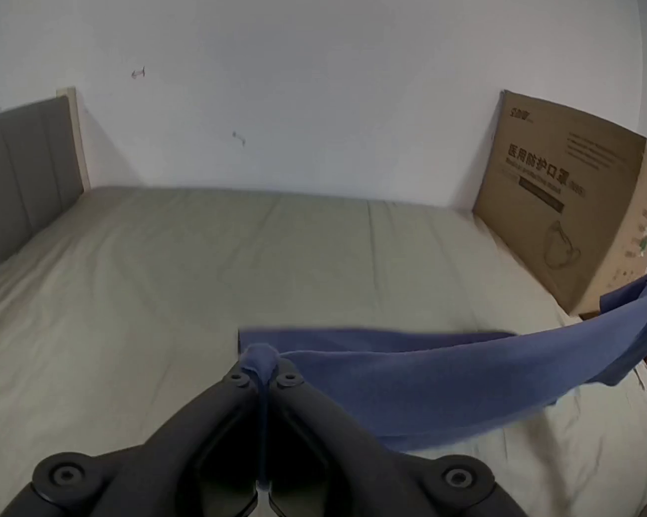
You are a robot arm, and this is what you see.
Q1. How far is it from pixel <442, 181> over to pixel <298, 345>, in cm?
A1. about 85.9 centimetres

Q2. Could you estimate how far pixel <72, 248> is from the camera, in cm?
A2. about 47.7 centimetres

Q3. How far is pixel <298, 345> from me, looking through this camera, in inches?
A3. about 15.9 inches

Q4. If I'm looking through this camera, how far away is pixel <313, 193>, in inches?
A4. about 37.0 inches

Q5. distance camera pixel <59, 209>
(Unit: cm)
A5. about 60.2 centimetres

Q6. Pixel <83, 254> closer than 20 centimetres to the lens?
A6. no

